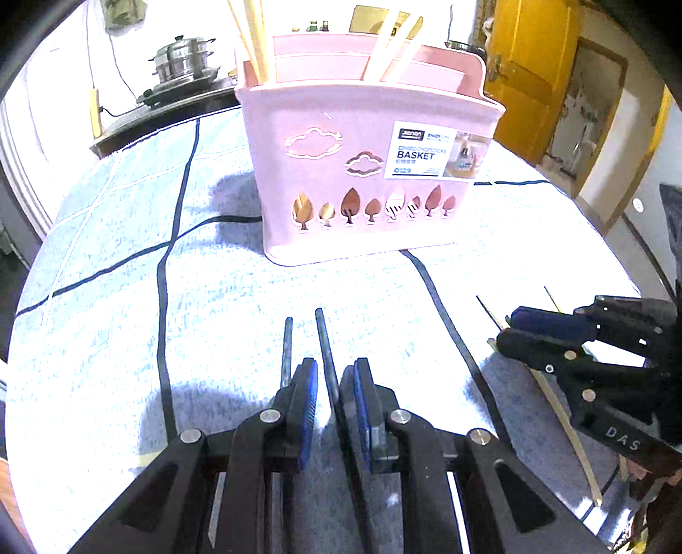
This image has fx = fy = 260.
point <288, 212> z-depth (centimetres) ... 13.7
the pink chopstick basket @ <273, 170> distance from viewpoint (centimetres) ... 11.3
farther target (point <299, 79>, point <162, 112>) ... point <162, 112>
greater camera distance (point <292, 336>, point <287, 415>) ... point <292, 336>
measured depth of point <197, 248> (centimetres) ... 16.3
